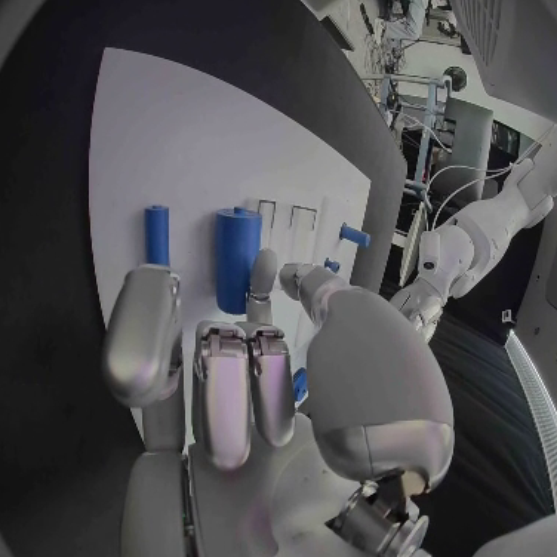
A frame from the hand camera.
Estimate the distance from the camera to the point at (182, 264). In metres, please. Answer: 0.134
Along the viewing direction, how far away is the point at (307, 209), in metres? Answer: 0.193
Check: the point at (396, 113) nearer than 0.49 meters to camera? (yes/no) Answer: No
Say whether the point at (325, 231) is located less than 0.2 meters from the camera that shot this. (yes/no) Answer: No
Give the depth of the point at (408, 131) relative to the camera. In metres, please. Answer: 1.671
